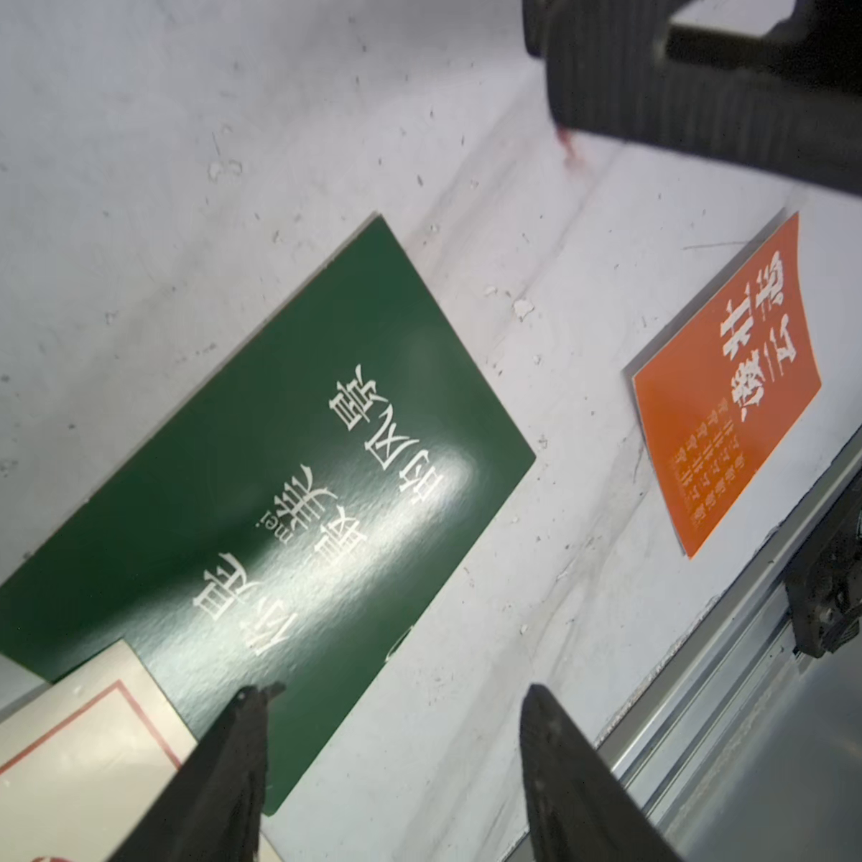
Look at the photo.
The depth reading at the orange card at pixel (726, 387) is 23.7 cm.
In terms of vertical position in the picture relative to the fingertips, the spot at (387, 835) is further down.
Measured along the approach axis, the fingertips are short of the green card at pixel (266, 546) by 4.7 cm.
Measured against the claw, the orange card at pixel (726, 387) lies right.
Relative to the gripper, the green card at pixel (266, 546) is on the left.
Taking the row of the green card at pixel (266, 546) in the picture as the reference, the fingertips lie below it.
